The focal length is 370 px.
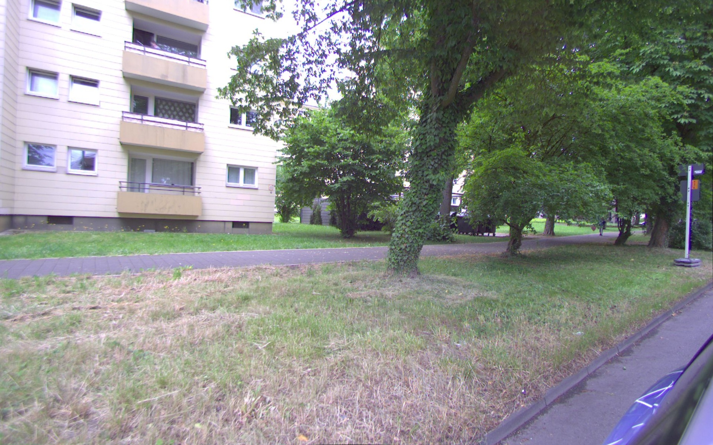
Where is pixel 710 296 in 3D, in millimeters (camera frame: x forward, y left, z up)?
(7639, -7442, -1569)

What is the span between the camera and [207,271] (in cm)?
674

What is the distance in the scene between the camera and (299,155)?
16.2 meters

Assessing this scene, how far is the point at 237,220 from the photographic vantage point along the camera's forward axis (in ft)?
56.6

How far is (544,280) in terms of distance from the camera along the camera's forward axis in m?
7.27

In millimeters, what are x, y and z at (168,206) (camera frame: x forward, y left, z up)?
(15081, 7497, 474)

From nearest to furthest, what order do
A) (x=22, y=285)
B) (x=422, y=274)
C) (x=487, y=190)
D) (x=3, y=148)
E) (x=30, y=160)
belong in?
(x=22, y=285) < (x=422, y=274) < (x=487, y=190) < (x=3, y=148) < (x=30, y=160)

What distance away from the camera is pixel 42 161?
13823mm

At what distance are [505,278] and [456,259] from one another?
3.23 meters

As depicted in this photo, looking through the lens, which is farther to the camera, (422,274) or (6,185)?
(6,185)

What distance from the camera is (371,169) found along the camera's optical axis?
591 inches

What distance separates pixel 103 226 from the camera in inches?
577

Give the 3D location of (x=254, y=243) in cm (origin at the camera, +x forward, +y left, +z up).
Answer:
(1251, 329, -81)

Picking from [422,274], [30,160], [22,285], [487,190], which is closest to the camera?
[22,285]

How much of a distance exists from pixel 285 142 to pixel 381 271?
10303 millimetres

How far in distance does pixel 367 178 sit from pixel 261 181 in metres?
5.23

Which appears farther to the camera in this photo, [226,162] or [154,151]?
[226,162]

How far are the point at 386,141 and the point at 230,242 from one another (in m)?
6.94

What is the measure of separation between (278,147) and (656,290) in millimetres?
14952

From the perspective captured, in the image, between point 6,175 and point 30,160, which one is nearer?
point 6,175

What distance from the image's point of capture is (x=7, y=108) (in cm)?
1250

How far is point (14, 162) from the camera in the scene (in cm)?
1323

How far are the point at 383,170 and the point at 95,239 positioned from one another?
10.5 m
